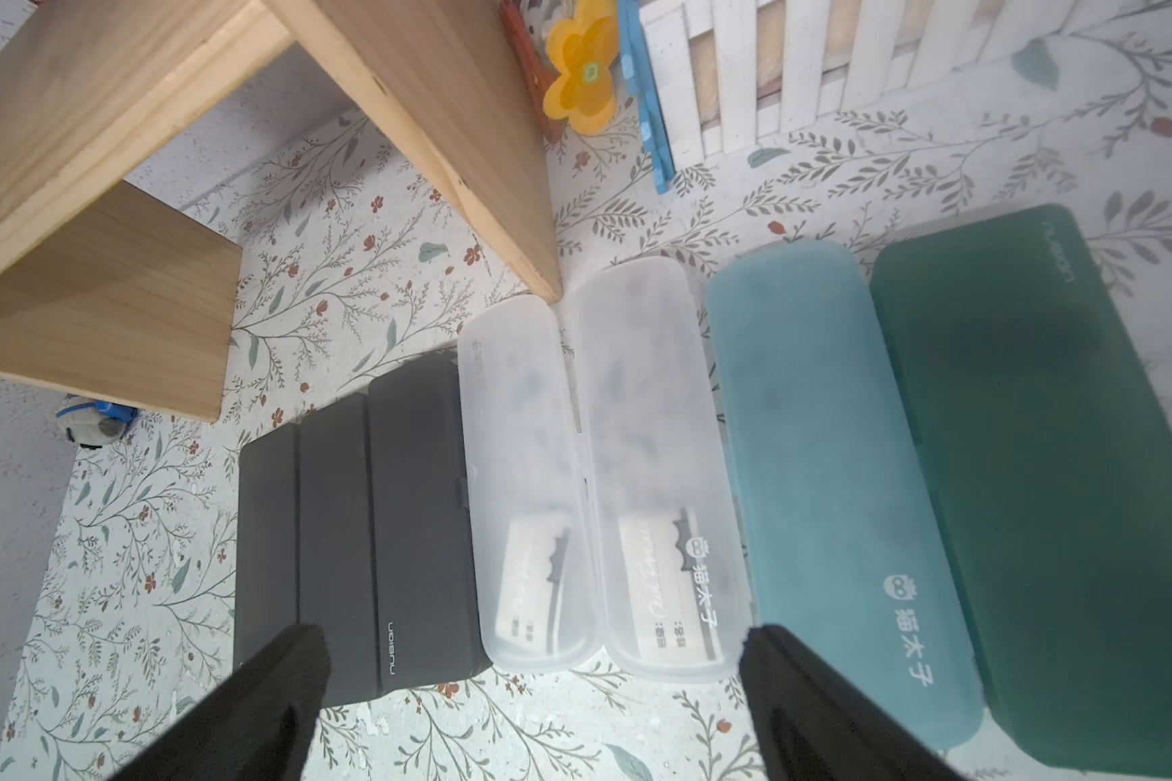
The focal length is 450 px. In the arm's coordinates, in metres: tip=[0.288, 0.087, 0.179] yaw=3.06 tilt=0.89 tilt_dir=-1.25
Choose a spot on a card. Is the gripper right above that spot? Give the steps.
Card: pixel (669, 580)
Where the gripper would land: (676, 600)
Gap right in the image ≈ -0.003 m
Gap up in the image ≈ 0.010 m
Image right, in the arm's axes = (cos(yaw), sin(yaw)) = (cos(3.06), sin(3.06)) = (-0.997, 0.082)
Image up, in the arm's axes = (-sin(yaw), cos(yaw)) = (-0.082, -0.997)
Move = gap right × image right + gap up × image up = -0.003 × (-0.997, 0.082) + 0.010 × (-0.082, -0.997) = (0.002, -0.010) m
Target = tip + move = (0.288, 0.087) + (0.002, -0.010) = (0.290, 0.077) m
Distance to move = √(0.002² + (-0.010)²) = 0.010 m
Lined up (within 0.02 m)? 0.010 < 0.02, so yes
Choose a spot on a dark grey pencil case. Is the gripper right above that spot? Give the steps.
Dark grey pencil case: pixel (417, 503)
Where the gripper would land: (676, 600)
Gap right in the image ≈ -0.166 m
Gap up in the image ≈ 0.053 m
Image right, in the arm's axes = (cos(yaw), sin(yaw)) = (cos(3.06), sin(3.06)) = (-0.997, 0.082)
Image up, in the arm's axes = (-sin(yaw), cos(yaw)) = (-0.082, -0.997)
Move = gap right × image right + gap up × image up = -0.166 × (-0.997, 0.082) + 0.053 × (-0.082, -0.997) = (0.161, -0.066) m
Target = tip + move = (0.288, 0.087) + (0.161, -0.066) = (0.449, 0.021) m
Distance to move = √(0.161² + (-0.066)²) = 0.174 m
Lined up (within 0.02 m)? 0.174 ≥ 0.02, so no
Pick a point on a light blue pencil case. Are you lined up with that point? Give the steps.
Light blue pencil case: pixel (824, 454)
Where the gripper would land: (676, 600)
Gap right in the image ≈ 0.079 m
Gap up in the image ≈ 0.066 m
Image right, in the arm's axes = (cos(yaw), sin(yaw)) = (cos(3.06), sin(3.06)) = (-0.997, 0.082)
Image up, in the arm's axes = (-sin(yaw), cos(yaw)) = (-0.082, -0.997)
Move = gap right × image right + gap up × image up = 0.079 × (-0.997, 0.082) + 0.066 × (-0.082, -0.997) = (-0.084, -0.059) m
Target = tip + move = (0.288, 0.087) + (-0.084, -0.059) = (0.204, 0.028) m
Distance to move = √((-0.084)² + (-0.059)²) = 0.103 m
Lined up (within 0.02 m)? 0.103 ≥ 0.02, so no
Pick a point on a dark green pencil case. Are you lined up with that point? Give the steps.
Dark green pencil case: pixel (1048, 454)
Where the gripper would land: (676, 600)
Gap right in the image ≈ 0.152 m
Gap up in the image ≈ 0.057 m
Image right, in the arm's axes = (cos(yaw), sin(yaw)) = (cos(3.06), sin(3.06)) = (-0.997, 0.082)
Image up, in the arm's axes = (-sin(yaw), cos(yaw)) = (-0.082, -0.997)
Move = gap right × image right + gap up × image up = 0.152 × (-0.997, 0.082) + 0.057 × (-0.082, -0.997) = (-0.156, -0.044) m
Target = tip + move = (0.288, 0.087) + (-0.156, -0.044) = (0.132, 0.043) m
Distance to move = √((-0.156)² + (-0.044)²) = 0.162 m
Lined up (within 0.02 m)? 0.162 ≥ 0.02, so no
